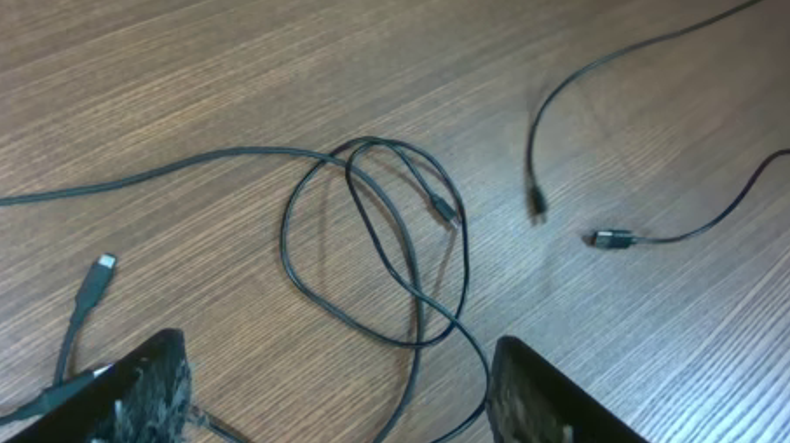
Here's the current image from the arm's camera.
From the hand's current position, the small plug seen at (611,239) is to the right.
The fingertips would draw even with the small plug seen at (611,239) after a forward move of 291mm.
